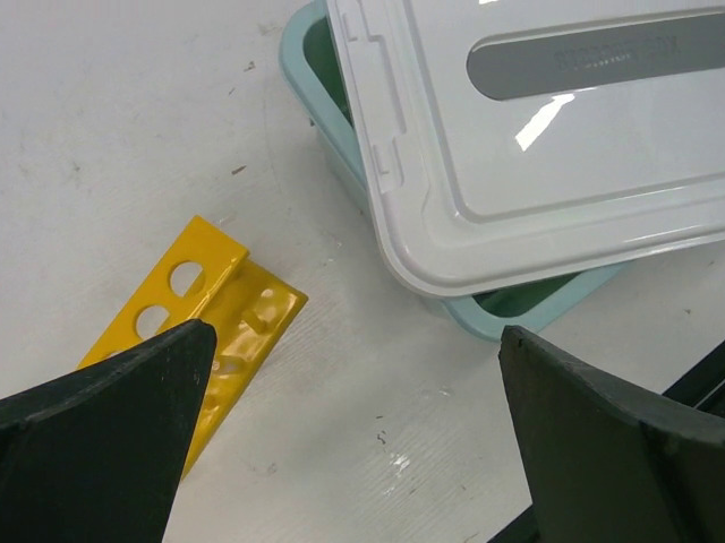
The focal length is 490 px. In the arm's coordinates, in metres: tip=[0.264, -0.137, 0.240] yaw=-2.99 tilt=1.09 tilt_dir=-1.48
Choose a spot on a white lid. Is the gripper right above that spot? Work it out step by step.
White lid: pixel (668, 147)
Going straight down, the gripper lands at: (331, 359)
Error right in the picture ≈ 0.166 m
Error up in the picture ≈ 0.103 m
Picture right, in the arm's axes = (cos(yaw), sin(yaw)) = (cos(-2.99), sin(-2.99)) = (-0.989, -0.151)
Picture up, in the arm's axes = (-sin(yaw), cos(yaw)) = (0.151, -0.989)
Move = error right · picture right + error up · picture up = 0.166 · (-0.989, -0.151) + 0.103 · (0.151, -0.989) = (-0.149, -0.127) m
Target = tip + move = (0.264, -0.137) + (-0.149, -0.127) = (0.115, -0.264) m
Distance to move = √((-0.149)² + (-0.127)²) = 0.196 m
Lined up (within 0.02 m)? 0.196 ≥ 0.02, so no
